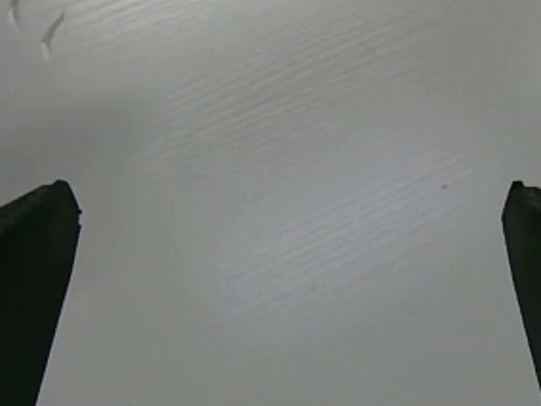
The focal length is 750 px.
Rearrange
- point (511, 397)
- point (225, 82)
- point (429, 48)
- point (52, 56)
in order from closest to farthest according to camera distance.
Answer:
point (52, 56) → point (225, 82) → point (429, 48) → point (511, 397)

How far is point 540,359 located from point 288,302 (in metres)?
0.218

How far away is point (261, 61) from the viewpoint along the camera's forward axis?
0.311 m

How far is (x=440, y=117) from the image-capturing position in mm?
353

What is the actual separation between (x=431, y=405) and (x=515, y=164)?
13.1cm

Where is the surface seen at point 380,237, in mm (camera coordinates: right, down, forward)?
(52, 16, 356)

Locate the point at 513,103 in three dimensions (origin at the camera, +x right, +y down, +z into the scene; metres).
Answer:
(0.123, -0.050, 0.369)

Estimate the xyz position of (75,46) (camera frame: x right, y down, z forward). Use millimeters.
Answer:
(-73, -59, 280)

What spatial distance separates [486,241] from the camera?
0.383 meters

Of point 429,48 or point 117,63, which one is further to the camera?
point 429,48

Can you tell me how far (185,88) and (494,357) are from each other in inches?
8.85

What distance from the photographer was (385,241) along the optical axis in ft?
1.174

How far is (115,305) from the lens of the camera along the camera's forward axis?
1.027 ft

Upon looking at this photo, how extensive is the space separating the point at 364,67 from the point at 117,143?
4.49 inches

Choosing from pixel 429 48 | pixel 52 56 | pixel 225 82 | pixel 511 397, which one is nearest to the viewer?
pixel 52 56

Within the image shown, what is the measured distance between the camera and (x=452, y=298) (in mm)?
382

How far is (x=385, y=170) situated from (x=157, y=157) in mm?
109

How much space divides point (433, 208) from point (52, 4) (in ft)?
0.654

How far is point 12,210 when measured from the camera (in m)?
0.134

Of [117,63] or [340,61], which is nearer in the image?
[117,63]

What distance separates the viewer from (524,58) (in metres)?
0.364

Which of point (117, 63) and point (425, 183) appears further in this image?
point (425, 183)

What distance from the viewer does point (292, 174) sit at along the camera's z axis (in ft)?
1.081
